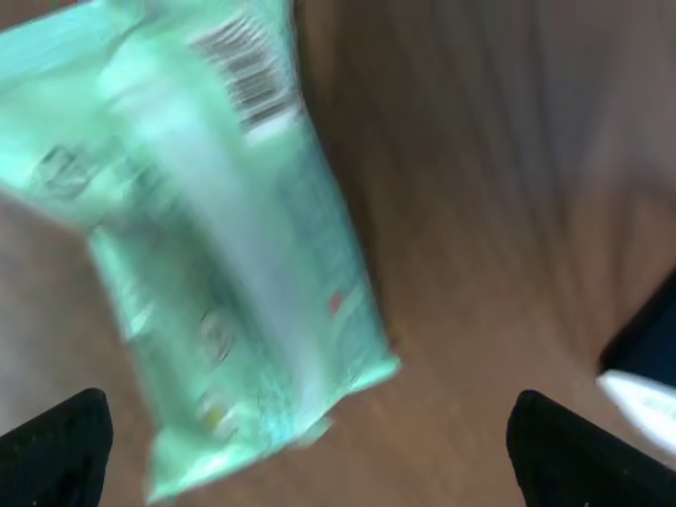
**Given the gripper's current pointing direction, how far ahead of the fingertips is the light green packet at pixel [123, 114] in centimetres? No need to be exact. Number only.**
4

**Could you work out how far sideways the hand has to go to line up with the light green packet at pixel [123, 114] in centimetres? No need to be exact. Number only. Use signs: + is right.**
-4

